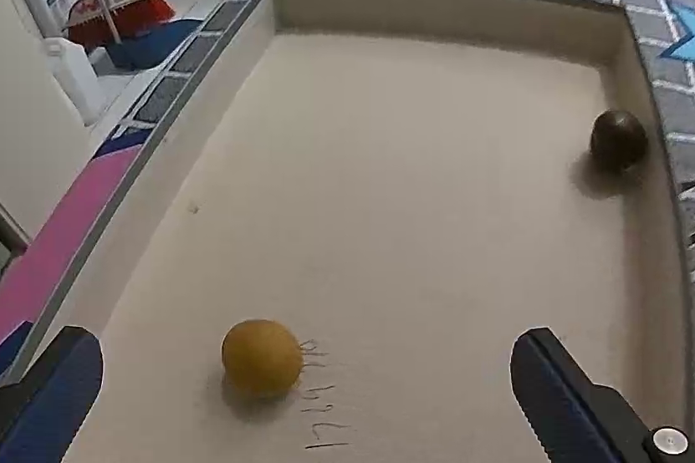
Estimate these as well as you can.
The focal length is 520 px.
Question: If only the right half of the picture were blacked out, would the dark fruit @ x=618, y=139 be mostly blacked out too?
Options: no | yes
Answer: yes

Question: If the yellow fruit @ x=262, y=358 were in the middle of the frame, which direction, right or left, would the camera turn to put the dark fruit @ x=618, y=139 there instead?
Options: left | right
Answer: right

